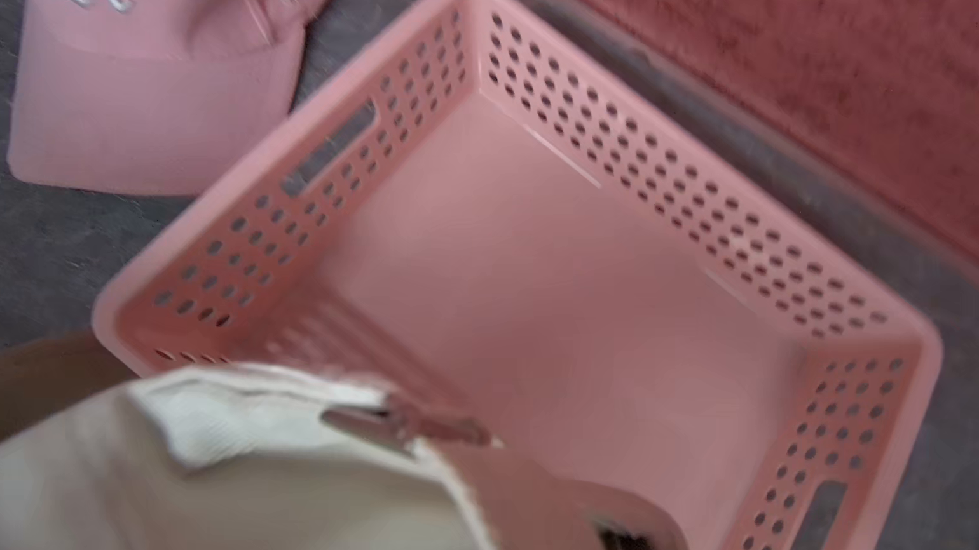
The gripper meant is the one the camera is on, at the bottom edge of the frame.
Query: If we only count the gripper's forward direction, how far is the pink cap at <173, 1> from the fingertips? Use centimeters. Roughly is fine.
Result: That'd be 22 cm.
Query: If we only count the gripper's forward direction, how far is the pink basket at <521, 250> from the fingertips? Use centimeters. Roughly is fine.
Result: That'd be 21 cm.
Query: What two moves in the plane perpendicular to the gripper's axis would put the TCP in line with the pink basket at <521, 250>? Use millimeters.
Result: In the gripper's frame, pointing the fingers straight at the pink basket at <521, 250> calls for a shift of 19 mm to the left and 25 mm down.
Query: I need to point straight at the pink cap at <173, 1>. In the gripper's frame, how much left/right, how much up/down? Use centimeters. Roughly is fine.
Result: To line the gripper up with the pink cap at <173, 1> in its own frame, it should move 22 cm to the left and 11 cm up.
